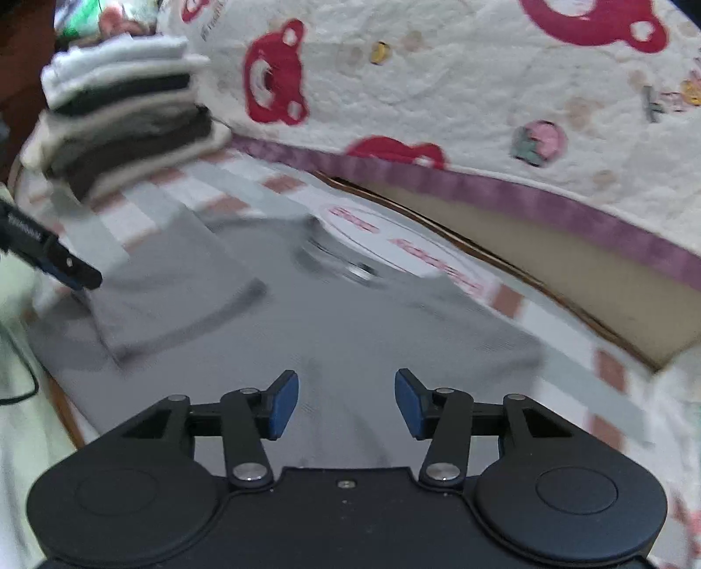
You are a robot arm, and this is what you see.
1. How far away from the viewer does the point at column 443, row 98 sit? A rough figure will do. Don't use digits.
thirty-nine centimetres
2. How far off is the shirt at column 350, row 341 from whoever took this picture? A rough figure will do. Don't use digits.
thirty-three centimetres
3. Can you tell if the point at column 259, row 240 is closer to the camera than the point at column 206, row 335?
no
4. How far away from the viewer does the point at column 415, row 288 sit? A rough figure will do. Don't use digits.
forty-one centimetres
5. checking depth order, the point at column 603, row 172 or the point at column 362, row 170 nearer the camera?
the point at column 603, row 172
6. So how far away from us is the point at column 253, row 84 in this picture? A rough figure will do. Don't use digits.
sixty centimetres
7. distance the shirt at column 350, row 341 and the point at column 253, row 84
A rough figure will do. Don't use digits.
sixty-four centimetres
